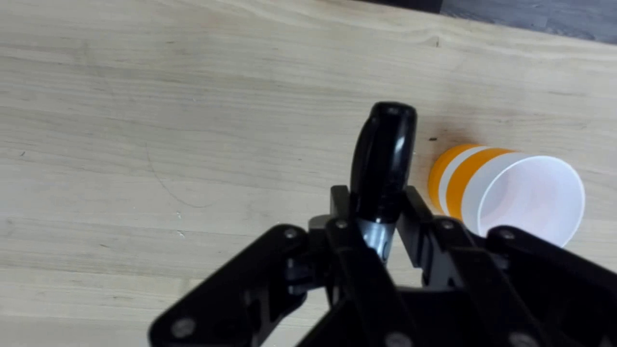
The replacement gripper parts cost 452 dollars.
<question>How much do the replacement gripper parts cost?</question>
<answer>The replacement gripper parts cost 452 dollars.</answer>
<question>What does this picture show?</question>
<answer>A black gripper is holding what looks like a marker above a light wooden surface, with a striped cup lying on its side nearby.</answer>
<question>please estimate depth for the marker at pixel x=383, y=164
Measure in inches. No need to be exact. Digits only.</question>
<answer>6</answer>
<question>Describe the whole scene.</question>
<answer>The view looks down on a pale wooden surface with visible grain and a few scratches. A black gripper at the bottom holds an object with a glossy black top and a silvery part below it, probably a marker. To the right, a white cup with orange bands lies on its side, and a grey surface shows past the edge of the wood at the top right.</answer>
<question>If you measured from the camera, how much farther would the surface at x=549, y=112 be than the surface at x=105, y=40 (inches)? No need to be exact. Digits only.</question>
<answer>2</answer>
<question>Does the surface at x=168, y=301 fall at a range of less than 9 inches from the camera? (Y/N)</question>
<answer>N.</answer>
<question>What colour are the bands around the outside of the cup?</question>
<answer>The bands on the white cup are orange.</answer>
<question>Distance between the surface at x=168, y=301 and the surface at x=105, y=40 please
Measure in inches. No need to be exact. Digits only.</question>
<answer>8</answer>
